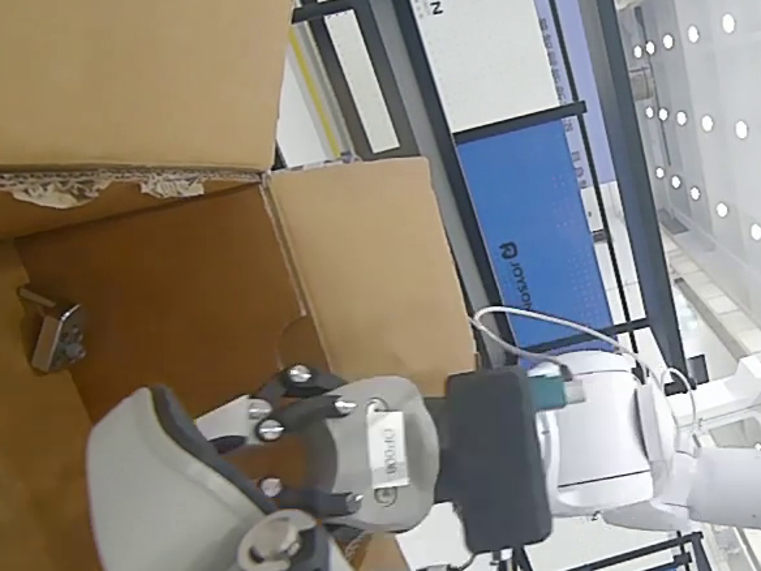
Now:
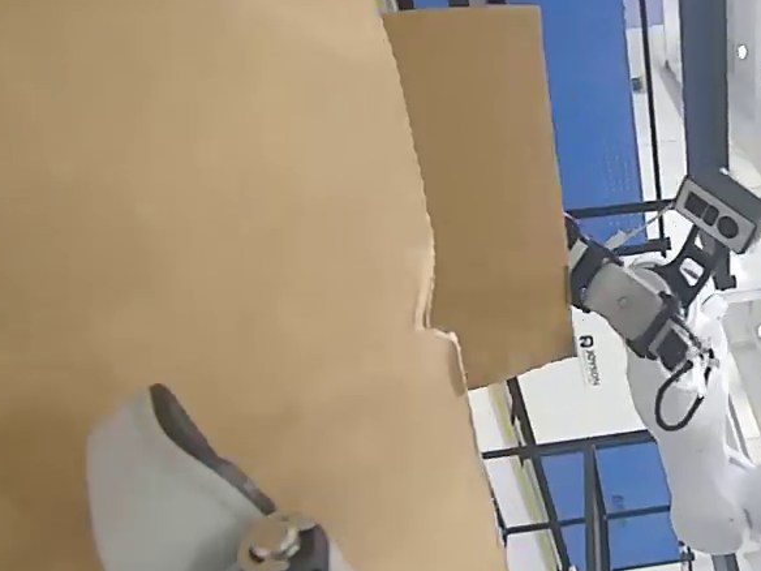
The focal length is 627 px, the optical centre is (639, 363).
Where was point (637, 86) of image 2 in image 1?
[598, 237]
